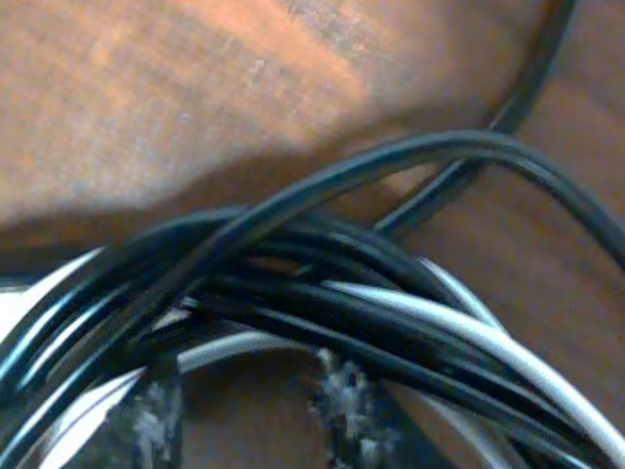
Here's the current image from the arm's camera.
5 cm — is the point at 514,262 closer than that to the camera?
No.
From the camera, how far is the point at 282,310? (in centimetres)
8.6 cm.
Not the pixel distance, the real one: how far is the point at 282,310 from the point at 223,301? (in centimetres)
0.9 cm.
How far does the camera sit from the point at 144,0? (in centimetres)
8.8 cm.
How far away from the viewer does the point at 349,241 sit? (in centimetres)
8.6 cm.
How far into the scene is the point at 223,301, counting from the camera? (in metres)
0.085 m.
